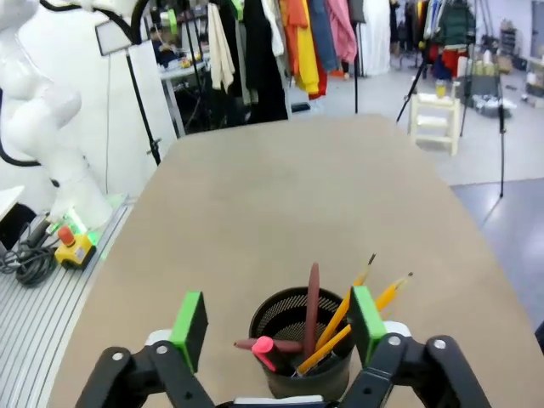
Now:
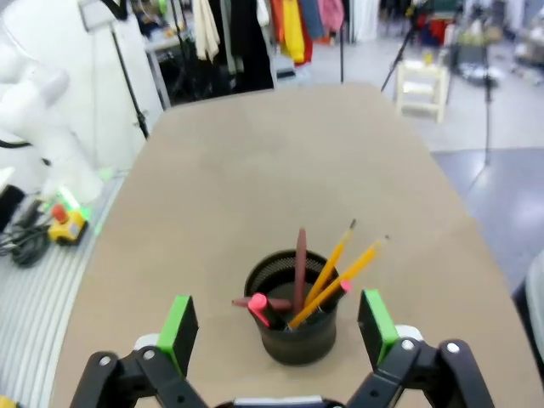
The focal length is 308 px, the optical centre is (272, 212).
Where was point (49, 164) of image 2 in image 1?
[58, 186]
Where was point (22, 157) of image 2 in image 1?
[32, 176]
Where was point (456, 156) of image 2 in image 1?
[469, 189]
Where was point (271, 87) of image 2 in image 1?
[285, 118]
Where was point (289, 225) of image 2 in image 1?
[301, 261]
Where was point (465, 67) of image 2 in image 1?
[478, 98]
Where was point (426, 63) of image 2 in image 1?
[439, 95]
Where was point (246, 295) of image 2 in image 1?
[251, 337]
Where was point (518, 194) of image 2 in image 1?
[531, 225]
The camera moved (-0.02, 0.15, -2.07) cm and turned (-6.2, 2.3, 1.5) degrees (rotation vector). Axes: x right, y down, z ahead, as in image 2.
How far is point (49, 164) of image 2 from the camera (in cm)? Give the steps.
Same point in image 1: (58, 186)
Lens distortion: too large to triangulate
Depth ≈ 65.3 cm
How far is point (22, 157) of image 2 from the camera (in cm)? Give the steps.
Same point in image 1: (32, 176)
Lens distortion: too large to triangulate
Depth ≈ 122.7 cm
